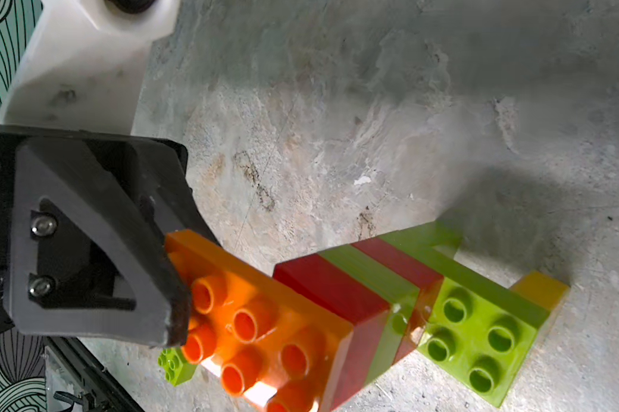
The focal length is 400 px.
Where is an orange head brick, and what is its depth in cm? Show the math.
Position in the image: (266, 340)
Opposite edges: (218, 377), (274, 280)
Size in the image = sqrt((274 - 218)**2 + (377 - 280)**2) = 112 px
True size ~ 2.8 cm
Distance from the camera = focal length * true size / size in the image = 400 * 2.8 / 112 = 10.0 cm
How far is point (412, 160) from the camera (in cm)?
20.9
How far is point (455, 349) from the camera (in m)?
0.148
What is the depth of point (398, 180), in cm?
21.5
